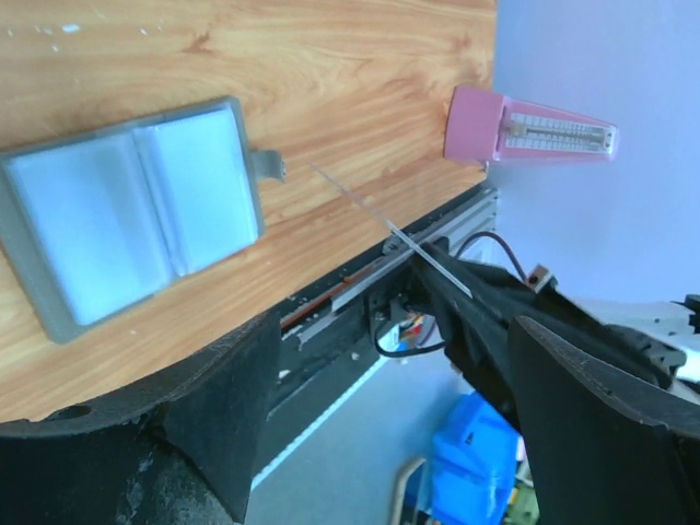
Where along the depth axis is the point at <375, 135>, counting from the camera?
18.9 in from the camera.
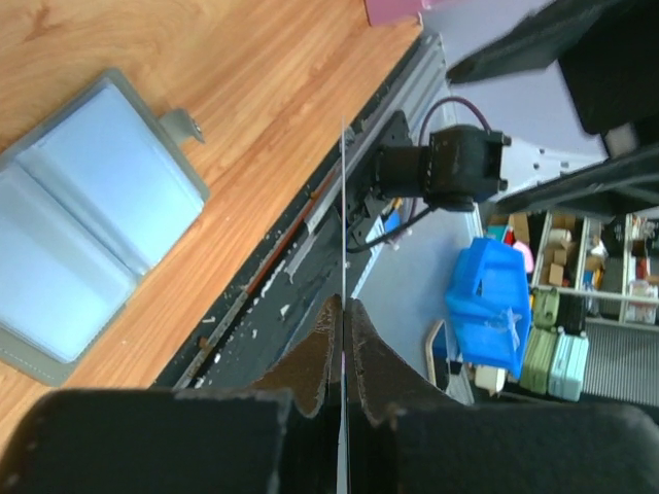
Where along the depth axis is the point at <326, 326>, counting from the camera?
4.4 in from the camera.
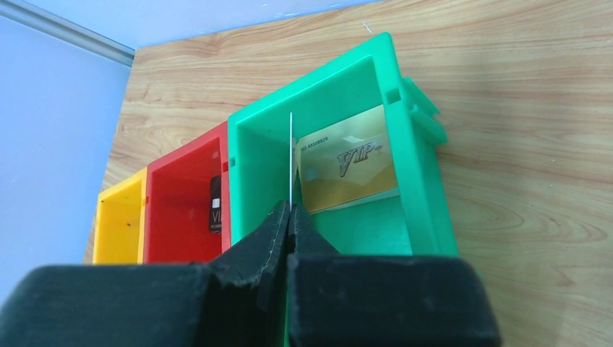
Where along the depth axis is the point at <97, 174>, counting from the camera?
23.7 in from the camera.
